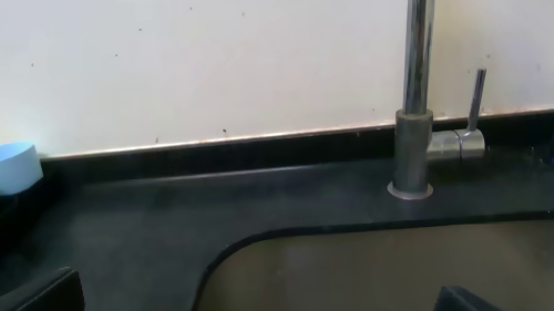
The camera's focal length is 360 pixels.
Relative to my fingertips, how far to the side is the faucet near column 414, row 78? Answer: 13.7 cm to the right
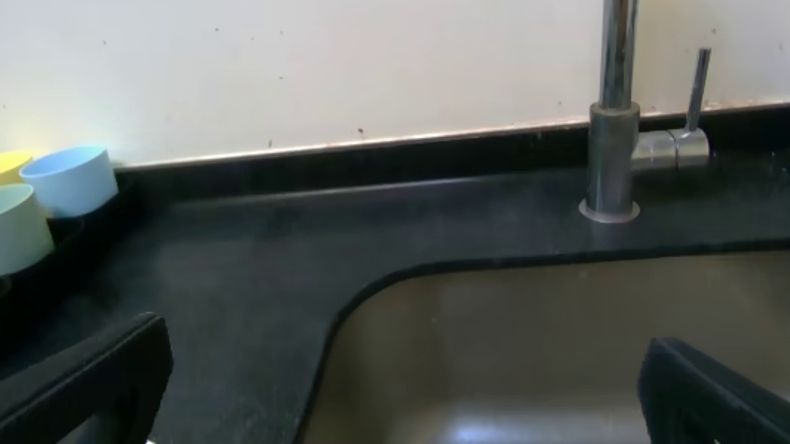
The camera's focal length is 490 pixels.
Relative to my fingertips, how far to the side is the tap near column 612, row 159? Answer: 14.3 cm to the right
